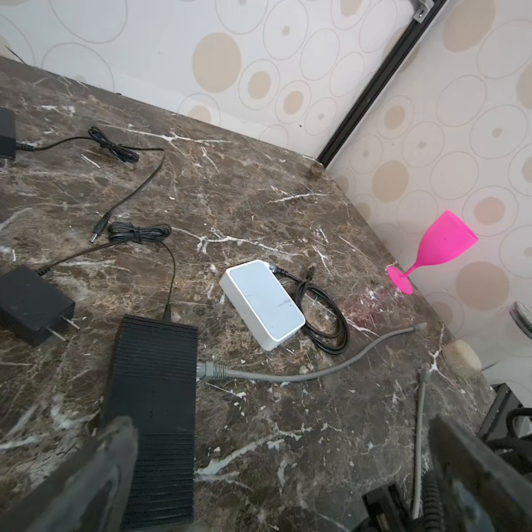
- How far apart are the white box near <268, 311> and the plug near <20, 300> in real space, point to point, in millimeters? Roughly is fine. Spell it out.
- Two hundred twenty-seven millimetres
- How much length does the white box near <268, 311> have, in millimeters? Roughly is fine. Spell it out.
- One hundred five millimetres
